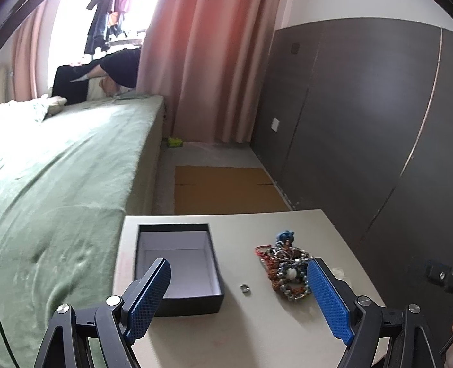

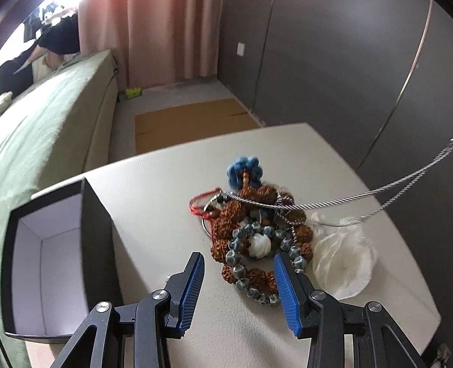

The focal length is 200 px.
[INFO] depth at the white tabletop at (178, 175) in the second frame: 21.2 cm
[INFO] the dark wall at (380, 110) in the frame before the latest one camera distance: 55.7 cm
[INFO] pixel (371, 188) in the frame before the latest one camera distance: 62.2 cm
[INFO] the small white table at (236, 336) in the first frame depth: 19.7 cm
